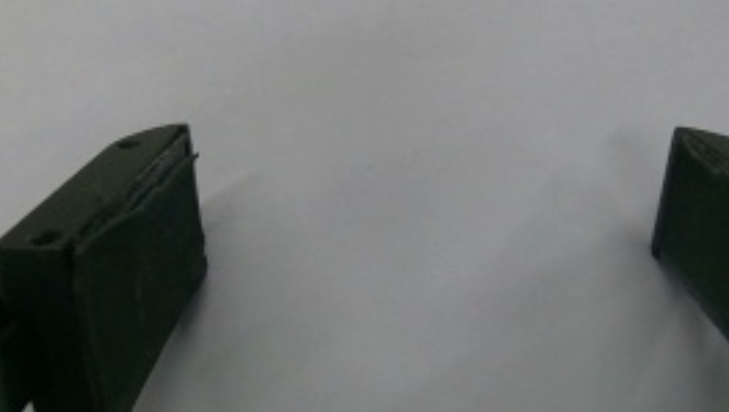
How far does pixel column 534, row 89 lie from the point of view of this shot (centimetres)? 12.1 centimetres
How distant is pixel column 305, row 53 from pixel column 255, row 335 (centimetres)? 5.9 centimetres
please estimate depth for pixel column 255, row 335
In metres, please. 0.101 metres
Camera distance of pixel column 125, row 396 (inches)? 2.9 inches
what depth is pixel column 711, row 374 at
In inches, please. 3.8 inches
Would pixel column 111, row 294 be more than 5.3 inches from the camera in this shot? no
